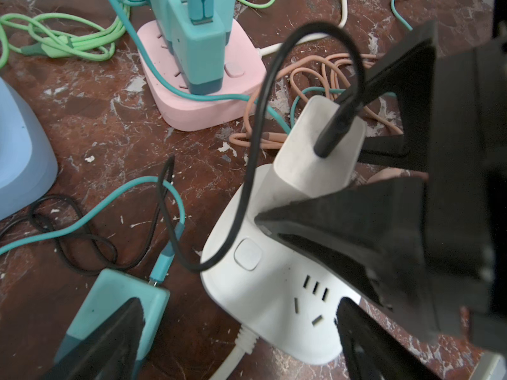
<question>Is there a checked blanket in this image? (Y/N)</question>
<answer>N</answer>
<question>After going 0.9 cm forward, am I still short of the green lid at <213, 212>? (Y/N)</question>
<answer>I don't see a green lid.</answer>
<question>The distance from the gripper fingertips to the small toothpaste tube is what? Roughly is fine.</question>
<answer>I'd need a view that shows the small toothpaste tube, and this one doesn't.</answer>
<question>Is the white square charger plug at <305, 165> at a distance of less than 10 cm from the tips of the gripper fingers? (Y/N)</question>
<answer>Y</answer>
